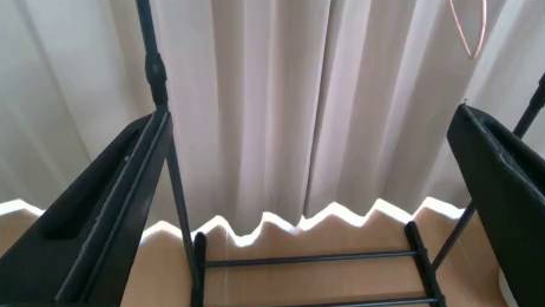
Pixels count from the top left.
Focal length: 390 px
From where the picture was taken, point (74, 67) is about 900 mm away.
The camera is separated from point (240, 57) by 898 mm.
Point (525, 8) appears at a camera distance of 872 mm.
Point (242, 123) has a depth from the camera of 1029 mm.
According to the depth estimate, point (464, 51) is 933 mm from the camera.
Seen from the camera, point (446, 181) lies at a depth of 1368 mm.
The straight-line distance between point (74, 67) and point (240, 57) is 384 mm.
